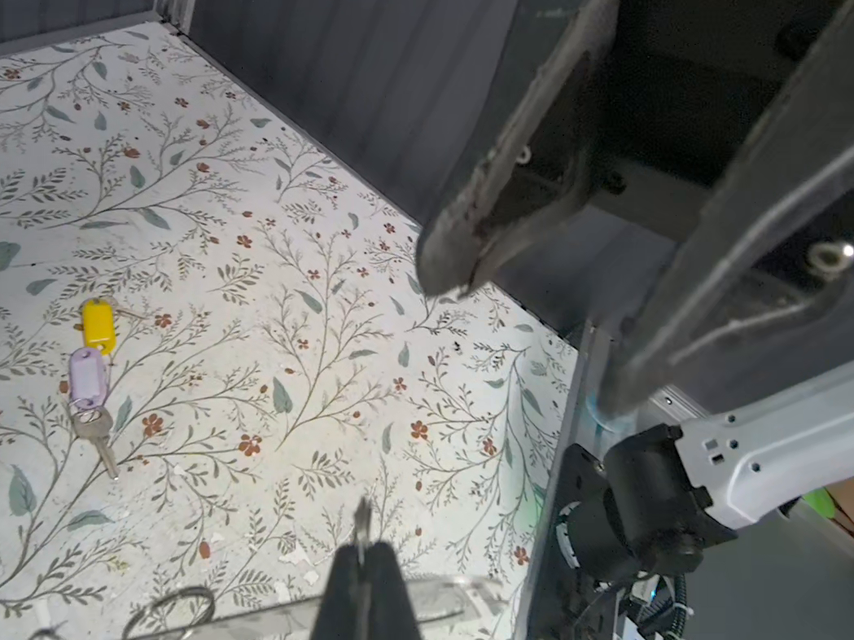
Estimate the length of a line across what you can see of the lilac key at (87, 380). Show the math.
Real size ≈ 4.5 cm
Edges: (87, 410), (89, 348)
Size in the image = √((89 − 87)² + (410 − 348)²) = 62 px
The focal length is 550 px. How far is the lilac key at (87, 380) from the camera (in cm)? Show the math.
Depth = focal length × real size ÷ size in the image = 550 × 4.5 ÷ 62 = 39.9 cm
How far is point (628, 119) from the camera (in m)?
0.147
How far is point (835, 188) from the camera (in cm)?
9.0
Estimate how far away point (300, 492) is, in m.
0.430
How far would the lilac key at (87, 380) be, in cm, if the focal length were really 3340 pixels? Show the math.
Depth = focal length × real size ÷ size in the image = 3340 × 4.5 ÷ 62 = 242.4 cm
